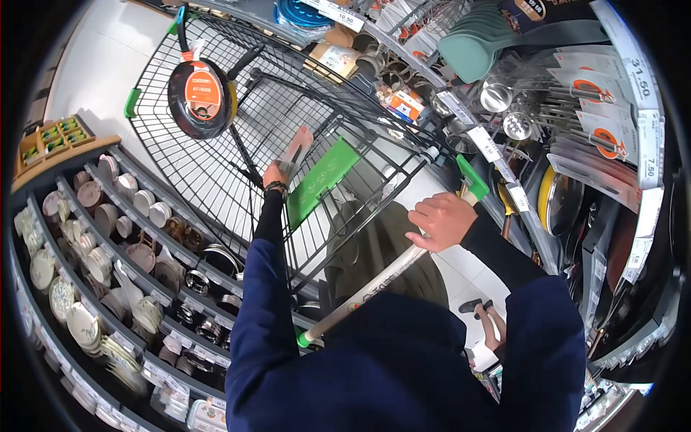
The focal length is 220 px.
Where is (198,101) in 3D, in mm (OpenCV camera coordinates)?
(-503, -408, 518)

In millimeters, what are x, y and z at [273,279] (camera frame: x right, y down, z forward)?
(-134, 95, 364)

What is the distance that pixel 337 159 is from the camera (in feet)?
1.883

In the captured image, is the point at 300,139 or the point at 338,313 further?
the point at 300,139

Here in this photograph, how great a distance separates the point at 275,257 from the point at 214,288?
910 millimetres

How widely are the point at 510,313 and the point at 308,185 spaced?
0.575 meters

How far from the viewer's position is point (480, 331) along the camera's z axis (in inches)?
92.95

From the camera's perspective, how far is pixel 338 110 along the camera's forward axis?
2.493 feet

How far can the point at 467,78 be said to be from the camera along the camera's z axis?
32.4 centimetres

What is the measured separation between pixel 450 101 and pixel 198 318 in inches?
49.56

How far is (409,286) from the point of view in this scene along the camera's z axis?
562 mm

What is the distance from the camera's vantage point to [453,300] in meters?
1.969

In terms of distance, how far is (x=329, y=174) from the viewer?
56.7cm

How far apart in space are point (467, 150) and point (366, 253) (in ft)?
2.261

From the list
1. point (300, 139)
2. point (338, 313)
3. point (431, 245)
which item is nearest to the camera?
point (431, 245)

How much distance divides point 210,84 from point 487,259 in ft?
2.694

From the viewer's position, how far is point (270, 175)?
0.593 meters

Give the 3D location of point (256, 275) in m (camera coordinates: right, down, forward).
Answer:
(-0.161, 0.087, 0.351)

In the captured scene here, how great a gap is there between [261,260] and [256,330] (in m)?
0.143

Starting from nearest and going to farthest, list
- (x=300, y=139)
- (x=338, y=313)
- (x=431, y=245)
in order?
1. (x=431, y=245)
2. (x=338, y=313)
3. (x=300, y=139)

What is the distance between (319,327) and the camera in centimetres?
45.0

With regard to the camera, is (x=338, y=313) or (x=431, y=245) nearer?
(x=431, y=245)
